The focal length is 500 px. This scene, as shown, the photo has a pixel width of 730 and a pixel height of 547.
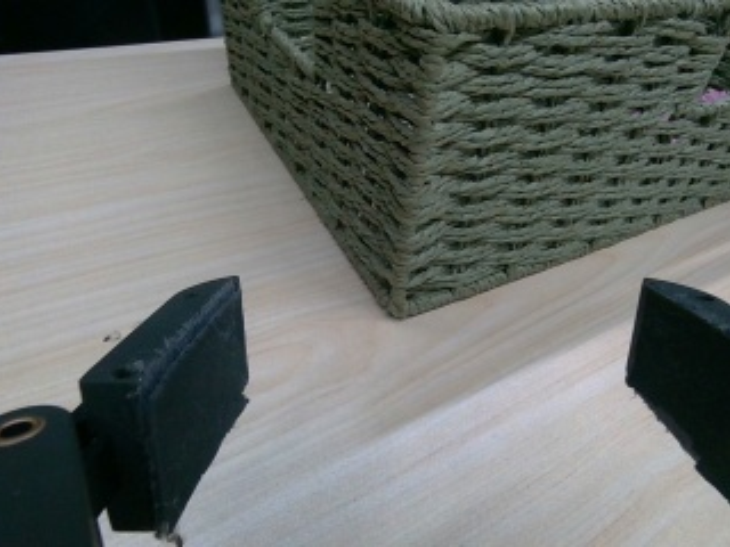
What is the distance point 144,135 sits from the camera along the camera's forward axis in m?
0.314

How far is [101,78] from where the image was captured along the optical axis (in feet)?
1.200

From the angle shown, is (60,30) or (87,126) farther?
(60,30)

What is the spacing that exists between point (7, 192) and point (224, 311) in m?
0.242

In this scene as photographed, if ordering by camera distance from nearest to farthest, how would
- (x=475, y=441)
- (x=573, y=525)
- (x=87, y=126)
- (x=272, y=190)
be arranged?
(x=573, y=525) < (x=475, y=441) < (x=272, y=190) < (x=87, y=126)

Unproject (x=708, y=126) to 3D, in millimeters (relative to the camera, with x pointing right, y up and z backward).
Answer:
(169, 73, -232)

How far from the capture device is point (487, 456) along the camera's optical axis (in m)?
0.172

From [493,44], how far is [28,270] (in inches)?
8.47

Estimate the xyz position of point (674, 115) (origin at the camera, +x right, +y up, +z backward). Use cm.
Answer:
(13.9, 7.2, -21.4)

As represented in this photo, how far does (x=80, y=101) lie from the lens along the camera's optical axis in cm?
34.0

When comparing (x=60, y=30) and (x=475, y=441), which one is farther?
(x=60, y=30)

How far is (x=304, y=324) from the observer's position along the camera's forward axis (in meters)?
0.211

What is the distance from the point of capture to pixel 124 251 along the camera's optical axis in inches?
9.37

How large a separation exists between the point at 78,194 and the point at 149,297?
0.297ft

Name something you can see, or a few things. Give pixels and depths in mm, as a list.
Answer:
- basket [482,147]: 173 mm

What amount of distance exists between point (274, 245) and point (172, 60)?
0.789ft

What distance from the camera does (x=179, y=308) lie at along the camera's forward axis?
3.37 inches

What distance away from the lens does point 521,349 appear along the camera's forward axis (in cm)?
20.7
